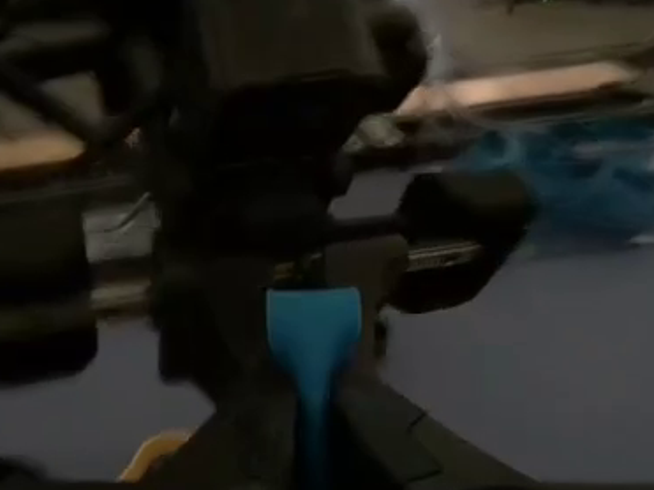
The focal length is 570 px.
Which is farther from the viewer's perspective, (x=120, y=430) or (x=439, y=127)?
(x=439, y=127)

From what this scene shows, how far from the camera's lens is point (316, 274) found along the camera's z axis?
0.17 m

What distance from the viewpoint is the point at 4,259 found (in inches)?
5.35

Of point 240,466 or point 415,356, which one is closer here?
point 240,466

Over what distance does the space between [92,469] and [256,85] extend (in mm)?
229

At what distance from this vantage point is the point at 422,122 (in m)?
0.56

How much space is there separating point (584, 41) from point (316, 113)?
3755mm

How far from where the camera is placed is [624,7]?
3.95 m

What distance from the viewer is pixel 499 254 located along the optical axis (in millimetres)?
216

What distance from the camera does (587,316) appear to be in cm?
37.4

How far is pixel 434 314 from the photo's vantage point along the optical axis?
374mm

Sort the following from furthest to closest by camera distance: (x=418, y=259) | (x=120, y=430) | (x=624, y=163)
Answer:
(x=624, y=163) → (x=120, y=430) → (x=418, y=259)

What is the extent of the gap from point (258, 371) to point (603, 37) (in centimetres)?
388.9

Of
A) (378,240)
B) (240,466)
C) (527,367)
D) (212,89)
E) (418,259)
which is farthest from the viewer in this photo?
(527,367)

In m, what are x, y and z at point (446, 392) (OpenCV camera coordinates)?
(0.064, 0.081, 0.322)

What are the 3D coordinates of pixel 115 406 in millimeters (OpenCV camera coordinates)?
(-120, 91, 309)

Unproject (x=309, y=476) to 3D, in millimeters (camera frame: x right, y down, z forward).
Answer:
(-3, 35, 85)

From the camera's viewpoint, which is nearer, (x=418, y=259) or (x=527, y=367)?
(x=418, y=259)

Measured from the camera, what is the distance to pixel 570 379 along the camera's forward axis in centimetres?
33.1

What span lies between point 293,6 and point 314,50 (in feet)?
0.04

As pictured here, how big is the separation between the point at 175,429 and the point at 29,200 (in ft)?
0.97

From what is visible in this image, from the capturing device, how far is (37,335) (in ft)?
0.50

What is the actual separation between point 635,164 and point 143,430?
1.361ft
